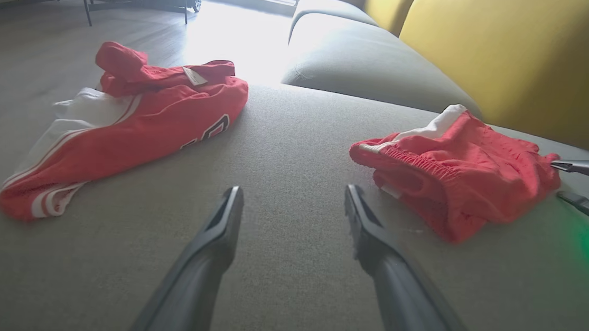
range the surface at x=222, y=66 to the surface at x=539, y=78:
723mm
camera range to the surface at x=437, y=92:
676mm
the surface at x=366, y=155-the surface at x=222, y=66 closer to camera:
the surface at x=366, y=155
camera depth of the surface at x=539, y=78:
583mm
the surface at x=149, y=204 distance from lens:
214mm
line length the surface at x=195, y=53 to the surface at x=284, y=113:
1423mm
